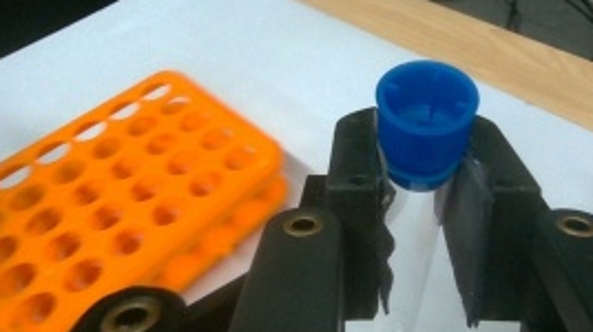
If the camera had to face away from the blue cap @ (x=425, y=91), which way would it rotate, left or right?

left

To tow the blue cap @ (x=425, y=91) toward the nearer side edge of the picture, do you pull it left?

no

